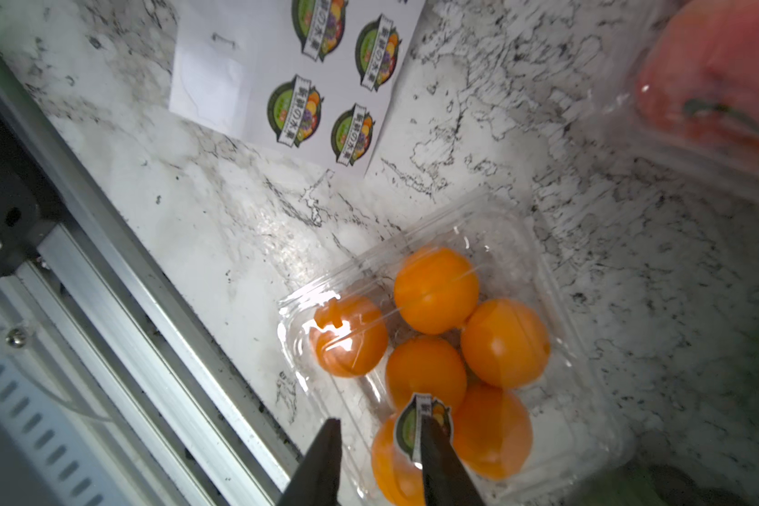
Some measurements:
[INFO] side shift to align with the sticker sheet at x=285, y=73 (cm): 4.1 left
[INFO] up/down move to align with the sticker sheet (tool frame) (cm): 9.8 up
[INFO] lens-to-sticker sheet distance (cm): 12.4
